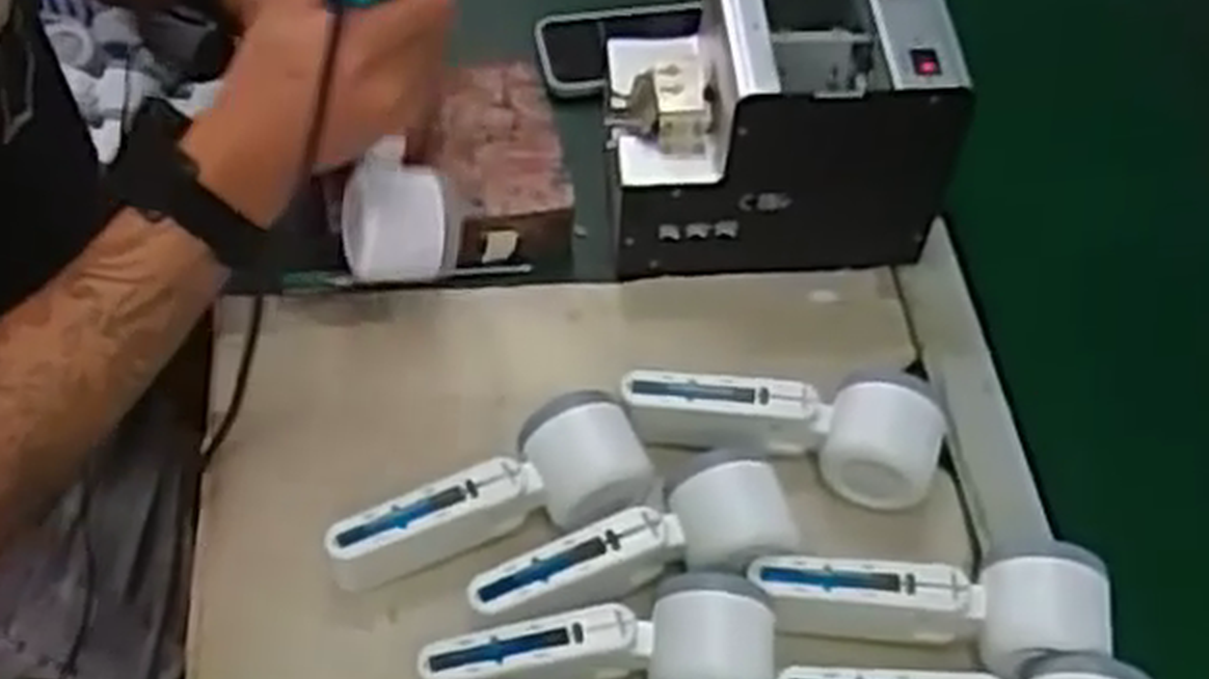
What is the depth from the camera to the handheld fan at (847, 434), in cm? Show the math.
Edge pixels: (633, 423), (948, 428)
Physical span across the line of sight ≈ 16.7 cm
Apparent span = √((948 − 633)² + (428 − 423)²) = 315 px
Focal length ≈ 1340 px
Distance = focal length × physical span ÷ apparent span = 1340 × 16.7 ÷ 315 = 71.0 cm
